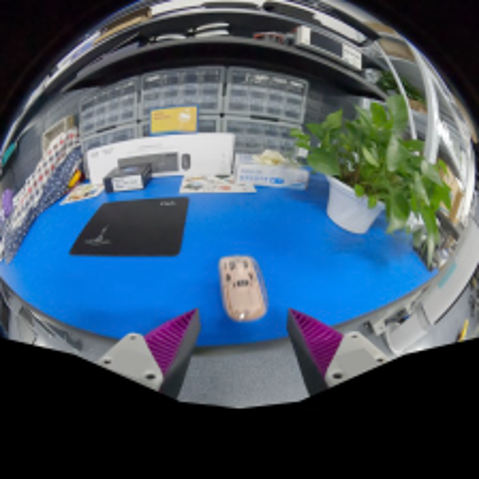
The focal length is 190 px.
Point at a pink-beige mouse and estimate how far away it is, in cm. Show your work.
Pixel: (242, 287)
Edges: (221, 291), (263, 286)
Size in pixels = √((263 − 221)² + (291 − 286)²) = 42 px
Real size ≈ 5.7 cm
Depth = focal length × real size / size in pixels = 190 × 5.7 / 42 = 25.8 cm
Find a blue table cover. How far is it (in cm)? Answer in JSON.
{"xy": [300, 236], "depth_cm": 37.1}
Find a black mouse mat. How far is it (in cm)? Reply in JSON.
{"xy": [131, 225], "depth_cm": 34.8}
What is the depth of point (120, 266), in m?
0.268
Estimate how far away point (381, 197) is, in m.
0.308
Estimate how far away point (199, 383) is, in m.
0.741
